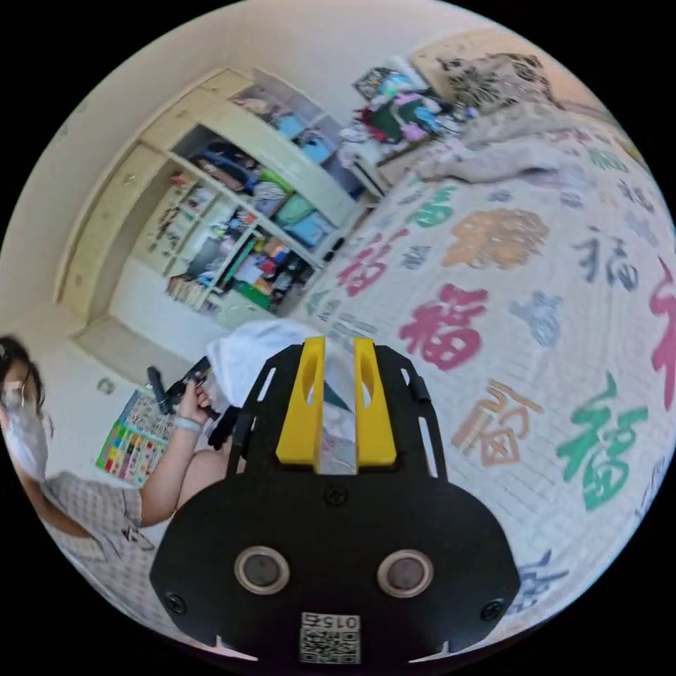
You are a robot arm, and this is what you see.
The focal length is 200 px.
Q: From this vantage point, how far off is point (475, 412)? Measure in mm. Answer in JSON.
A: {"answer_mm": 172}
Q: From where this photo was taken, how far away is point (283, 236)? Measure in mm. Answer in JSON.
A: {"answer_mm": 1969}
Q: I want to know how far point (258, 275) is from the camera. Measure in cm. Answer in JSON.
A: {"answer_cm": 233.7}
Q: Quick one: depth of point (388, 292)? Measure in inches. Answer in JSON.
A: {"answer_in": 15.1}
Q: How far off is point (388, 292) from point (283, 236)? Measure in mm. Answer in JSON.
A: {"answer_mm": 2044}
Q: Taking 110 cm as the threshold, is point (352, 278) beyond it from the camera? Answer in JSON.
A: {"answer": false}
